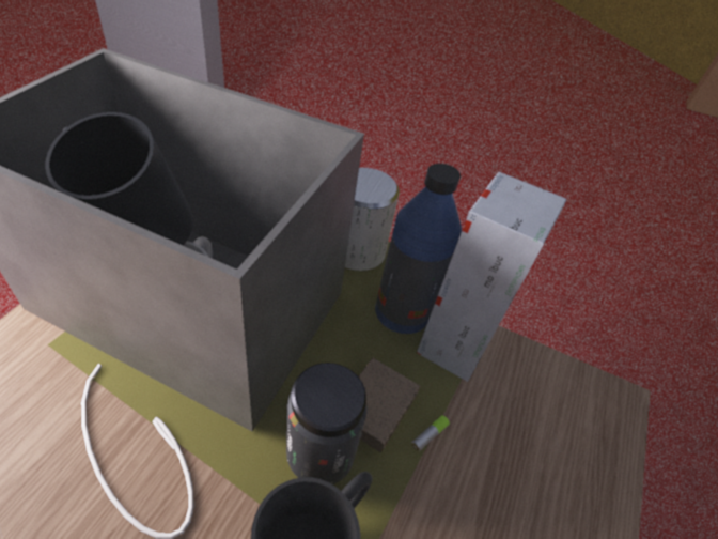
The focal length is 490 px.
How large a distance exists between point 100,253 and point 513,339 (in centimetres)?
44.5

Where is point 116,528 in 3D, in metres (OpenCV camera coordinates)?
(-0.201, 0.215, 0.394)

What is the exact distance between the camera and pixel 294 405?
0.368 m

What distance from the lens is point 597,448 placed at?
504 mm

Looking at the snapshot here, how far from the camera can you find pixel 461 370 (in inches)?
20.87

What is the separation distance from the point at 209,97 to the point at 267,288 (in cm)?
23.1

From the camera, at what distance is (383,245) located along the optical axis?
606 millimetres

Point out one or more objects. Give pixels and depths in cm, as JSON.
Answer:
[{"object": "jar", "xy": [325, 421], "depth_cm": 36.2}, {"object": "mug", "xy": [311, 510], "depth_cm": 41.1}, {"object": "can", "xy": [371, 219], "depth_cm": 56.1}, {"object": "box", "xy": [487, 271], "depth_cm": 43.1}]

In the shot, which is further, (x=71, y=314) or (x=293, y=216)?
(x=71, y=314)

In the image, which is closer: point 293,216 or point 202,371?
point 293,216

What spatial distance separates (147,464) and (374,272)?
1.102 feet

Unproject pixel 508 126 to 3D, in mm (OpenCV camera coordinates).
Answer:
(708, -682, 2416)

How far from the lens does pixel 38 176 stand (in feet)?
1.557

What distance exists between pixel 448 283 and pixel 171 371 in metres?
0.273

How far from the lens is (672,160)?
7.744 ft

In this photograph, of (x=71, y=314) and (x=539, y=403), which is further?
(x=539, y=403)

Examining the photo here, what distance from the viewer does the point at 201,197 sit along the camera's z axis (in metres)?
0.580

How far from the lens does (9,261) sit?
0.452 metres
